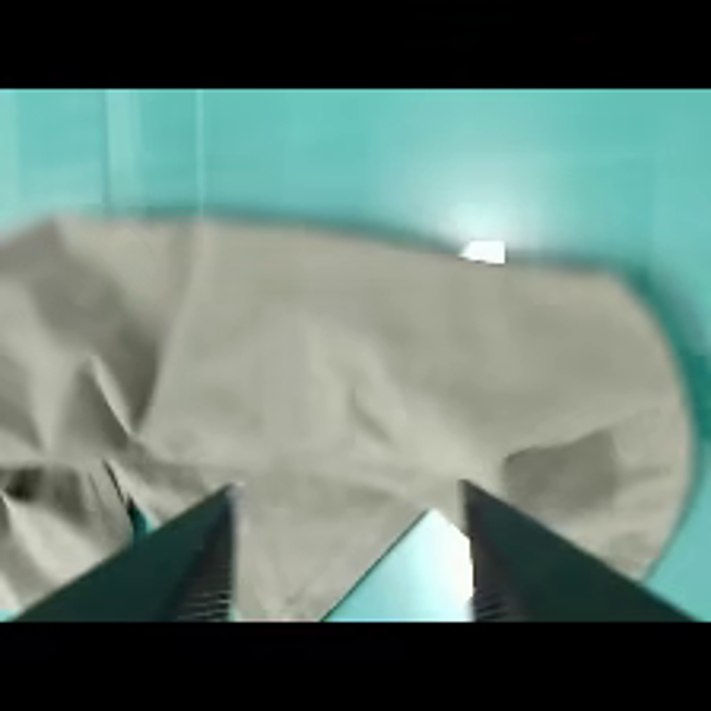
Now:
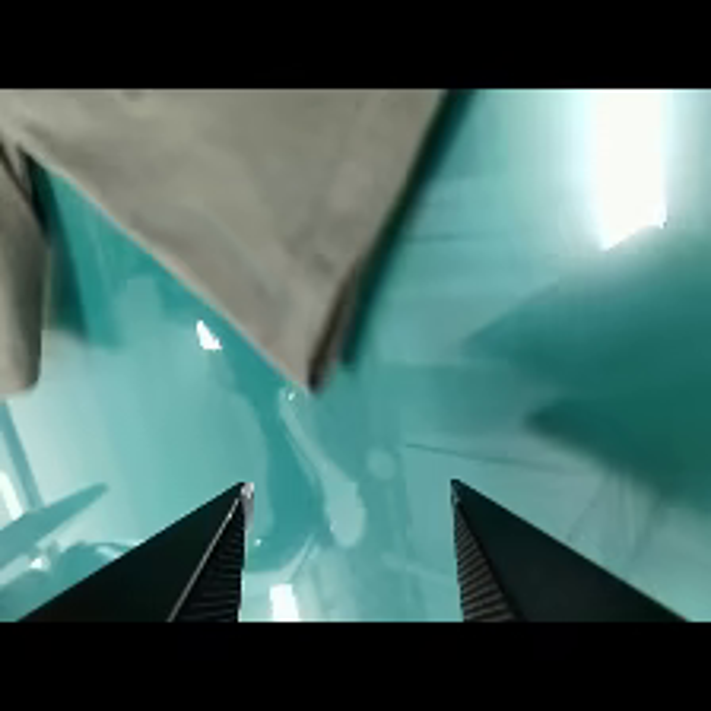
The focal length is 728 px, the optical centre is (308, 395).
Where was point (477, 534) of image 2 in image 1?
on the gripper
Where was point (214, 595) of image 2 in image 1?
on the gripper
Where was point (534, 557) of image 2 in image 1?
on the gripper
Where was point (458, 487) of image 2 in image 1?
on the gripper
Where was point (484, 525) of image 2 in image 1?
on the gripper
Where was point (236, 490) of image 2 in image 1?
on the gripper
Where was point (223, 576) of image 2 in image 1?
on the gripper
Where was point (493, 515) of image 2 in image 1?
on the gripper
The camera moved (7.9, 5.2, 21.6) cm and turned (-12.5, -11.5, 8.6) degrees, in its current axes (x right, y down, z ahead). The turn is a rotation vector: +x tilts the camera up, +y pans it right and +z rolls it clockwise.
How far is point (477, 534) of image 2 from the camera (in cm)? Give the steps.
Same point in image 1: it moves with the camera, so can't triangulate
Depth ≈ 13.9 cm
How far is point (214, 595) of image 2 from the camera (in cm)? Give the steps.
Same point in image 1: it moves with the camera, so can't triangulate
Depth ≈ 13.9 cm
